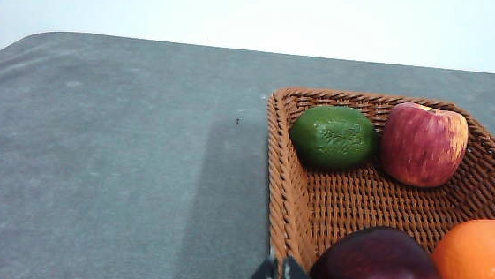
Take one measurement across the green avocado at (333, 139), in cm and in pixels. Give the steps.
Real size ~ 5.7 cm
Endpoints: (333, 106), (333, 169)
Size in the image = 169 - 106 = 63 px
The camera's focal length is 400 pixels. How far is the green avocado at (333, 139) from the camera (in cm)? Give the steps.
Distance = focal length * real size / size in the image = 400 * 5.7 / 63 = 36.2 cm
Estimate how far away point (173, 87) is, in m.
0.530
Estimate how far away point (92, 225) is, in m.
0.297
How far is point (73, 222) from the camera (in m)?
0.298
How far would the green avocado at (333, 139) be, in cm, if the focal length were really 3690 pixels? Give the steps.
Distance = focal length * real size / size in the image = 3690 * 5.7 / 63 = 333.9 cm
